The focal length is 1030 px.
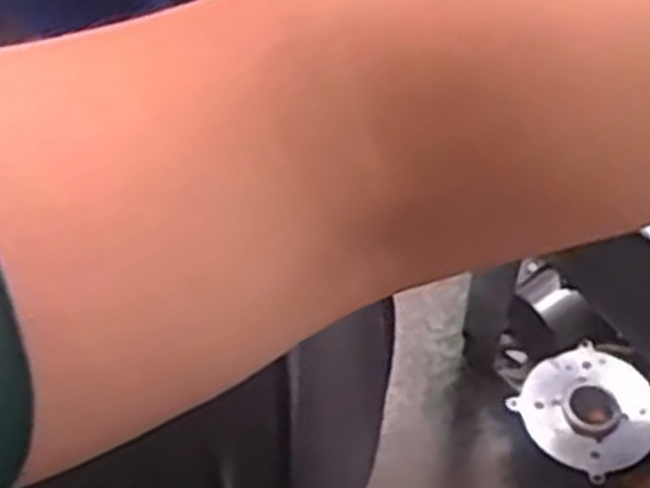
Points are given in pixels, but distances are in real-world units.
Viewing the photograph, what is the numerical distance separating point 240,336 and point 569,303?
70.6 centimetres

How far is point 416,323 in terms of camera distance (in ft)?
3.185

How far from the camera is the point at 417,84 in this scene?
0.222 m

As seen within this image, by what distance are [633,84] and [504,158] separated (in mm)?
33

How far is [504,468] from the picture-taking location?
933 millimetres

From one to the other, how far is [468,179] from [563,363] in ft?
2.361

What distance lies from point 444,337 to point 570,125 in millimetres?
760

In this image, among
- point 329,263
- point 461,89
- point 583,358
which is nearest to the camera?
point 461,89

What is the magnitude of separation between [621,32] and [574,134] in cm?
2.5

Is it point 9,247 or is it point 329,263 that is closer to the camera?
point 9,247

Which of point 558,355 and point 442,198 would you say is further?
point 558,355

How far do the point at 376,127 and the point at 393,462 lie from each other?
756 millimetres

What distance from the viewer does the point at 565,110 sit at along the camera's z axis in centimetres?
22.7

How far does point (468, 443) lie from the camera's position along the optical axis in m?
0.945

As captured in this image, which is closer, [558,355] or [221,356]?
[221,356]

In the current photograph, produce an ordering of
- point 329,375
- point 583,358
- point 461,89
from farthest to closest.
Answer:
point 583,358 > point 329,375 > point 461,89

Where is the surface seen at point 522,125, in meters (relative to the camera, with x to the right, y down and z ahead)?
(0.044, -0.026, 0.229)

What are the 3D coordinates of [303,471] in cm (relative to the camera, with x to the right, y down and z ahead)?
(-1.1, 11.5, 52.0)

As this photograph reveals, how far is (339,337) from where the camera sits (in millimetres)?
500

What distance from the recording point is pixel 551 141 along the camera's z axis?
0.231 meters

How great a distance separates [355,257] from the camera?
25.4cm

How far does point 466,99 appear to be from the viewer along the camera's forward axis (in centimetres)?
22.5

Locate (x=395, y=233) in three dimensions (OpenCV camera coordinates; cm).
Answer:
(1.7, -0.3, 25.0)
